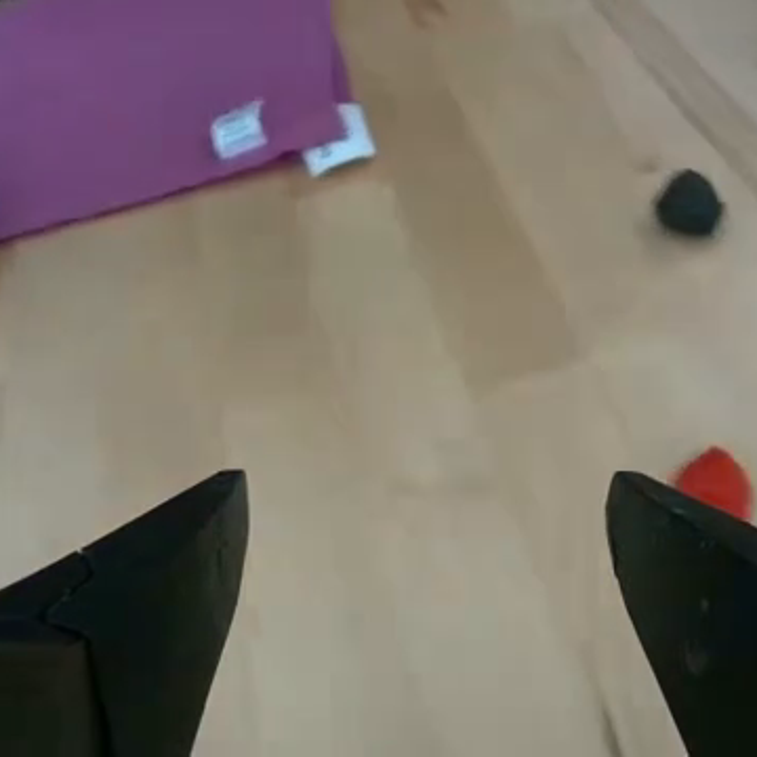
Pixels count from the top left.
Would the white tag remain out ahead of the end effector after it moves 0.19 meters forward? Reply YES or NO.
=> YES
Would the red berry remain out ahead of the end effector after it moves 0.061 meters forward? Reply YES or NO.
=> YES
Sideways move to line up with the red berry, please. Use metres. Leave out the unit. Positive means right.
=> 0.10
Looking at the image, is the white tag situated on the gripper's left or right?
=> left
